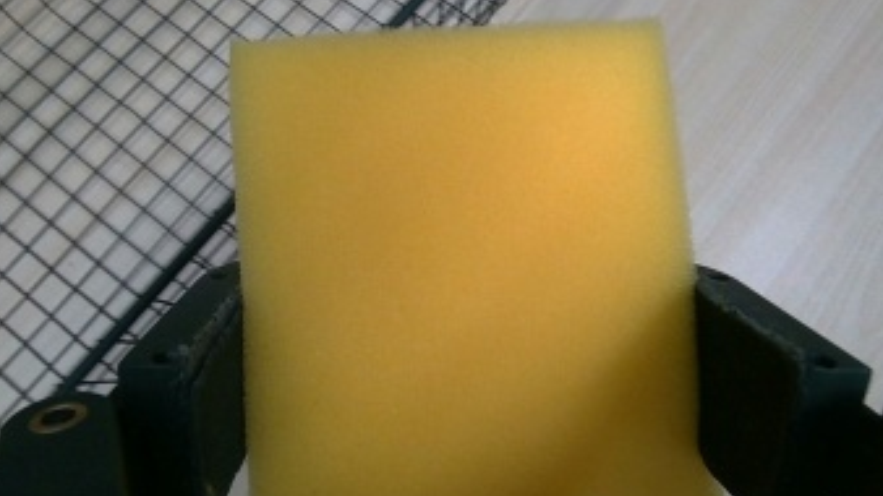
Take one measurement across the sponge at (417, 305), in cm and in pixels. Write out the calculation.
Real size ≈ 6.5 cm
Opposite edges: (247, 314), (691, 293)
Size in pixels = √((691 - 247)² + (314 - 293)²) = 444 px
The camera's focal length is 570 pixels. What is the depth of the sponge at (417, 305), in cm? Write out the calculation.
Distance from the camera = focal length · real size / size in pixels = 570 · 6.5 / 444 = 8.3 cm
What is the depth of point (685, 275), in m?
0.084
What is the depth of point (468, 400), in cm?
7.9
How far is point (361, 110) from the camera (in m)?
0.081
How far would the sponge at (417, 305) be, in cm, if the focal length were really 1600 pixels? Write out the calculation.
Distance from the camera = focal length · real size / size in pixels = 1600 · 6.5 / 444 = 23.4 cm
